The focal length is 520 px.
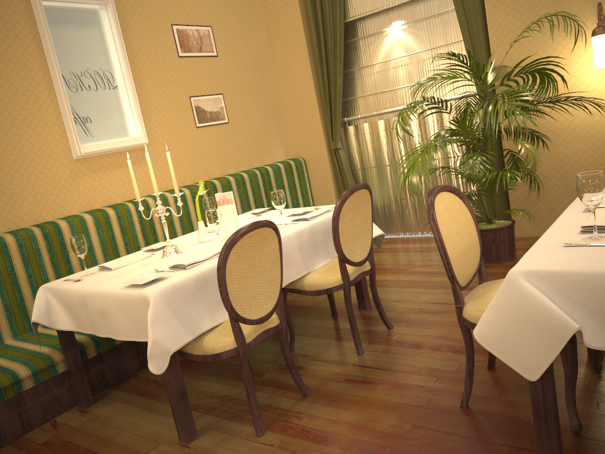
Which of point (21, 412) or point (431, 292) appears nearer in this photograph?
point (21, 412)

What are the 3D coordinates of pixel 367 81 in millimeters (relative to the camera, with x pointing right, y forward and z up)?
(679, 5495, 1521)

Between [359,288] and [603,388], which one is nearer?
[603,388]

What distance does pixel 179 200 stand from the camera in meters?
2.88

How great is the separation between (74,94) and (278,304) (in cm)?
266

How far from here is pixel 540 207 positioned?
456 centimetres

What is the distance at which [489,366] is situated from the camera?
256cm

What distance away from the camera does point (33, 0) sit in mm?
3760

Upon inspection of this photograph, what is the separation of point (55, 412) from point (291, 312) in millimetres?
1686

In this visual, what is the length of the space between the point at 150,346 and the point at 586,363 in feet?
6.49

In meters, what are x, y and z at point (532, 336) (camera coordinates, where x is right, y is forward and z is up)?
(0.69, 1.57, -0.33)

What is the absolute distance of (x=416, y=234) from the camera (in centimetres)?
554

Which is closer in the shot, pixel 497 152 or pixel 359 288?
pixel 359 288

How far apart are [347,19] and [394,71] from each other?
0.72m

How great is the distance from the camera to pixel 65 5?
159 inches

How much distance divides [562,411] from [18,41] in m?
4.00

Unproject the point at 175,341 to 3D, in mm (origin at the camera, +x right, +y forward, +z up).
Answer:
(-548, 2253, -494)

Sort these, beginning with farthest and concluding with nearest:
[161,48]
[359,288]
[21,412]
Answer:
[161,48]
[359,288]
[21,412]

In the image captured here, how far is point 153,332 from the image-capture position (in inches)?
86.4

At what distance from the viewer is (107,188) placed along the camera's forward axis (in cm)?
419

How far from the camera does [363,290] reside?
12.0ft

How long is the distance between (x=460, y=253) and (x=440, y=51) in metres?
3.31

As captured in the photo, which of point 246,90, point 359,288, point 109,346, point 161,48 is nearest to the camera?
point 109,346
